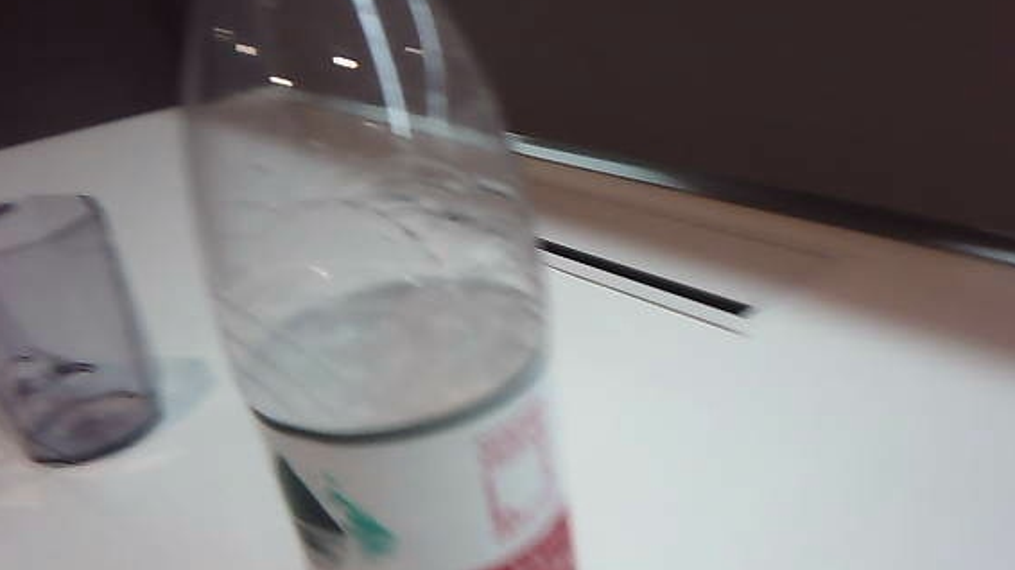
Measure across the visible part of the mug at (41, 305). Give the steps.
Actual size ≈ 12.6 cm
Edge pixels: (9, 202), (91, 460)
Size in the image = √((91 − 9)² + (460 − 202)²) = 271 px
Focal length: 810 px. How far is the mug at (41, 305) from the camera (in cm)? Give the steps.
Depth = focal length × actual size ÷ size in the image = 810 × 12.6 ÷ 271 = 37.7 cm
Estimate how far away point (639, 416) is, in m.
0.37
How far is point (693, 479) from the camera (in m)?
0.33
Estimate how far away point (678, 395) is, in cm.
38.0
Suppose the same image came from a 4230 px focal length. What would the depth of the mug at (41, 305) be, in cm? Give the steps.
Depth = focal length × actual size ÷ size in the image = 4230 × 12.6 ÷ 271 = 196.7 cm
